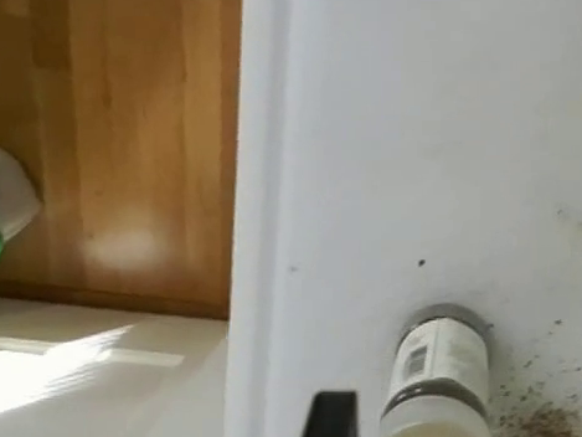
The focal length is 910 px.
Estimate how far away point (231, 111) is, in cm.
140.3
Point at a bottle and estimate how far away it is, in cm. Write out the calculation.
Pixel: (434, 430)
Edges: (384, 410), (487, 410)
Span in the image = 487 - 384 = 103 px
Real span ≈ 3.9 cm
Distance from the camera = focal length * real span / span in the image = 910 * 3.9 / 103 = 34.5 cm
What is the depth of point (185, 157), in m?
1.441
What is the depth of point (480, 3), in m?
0.373
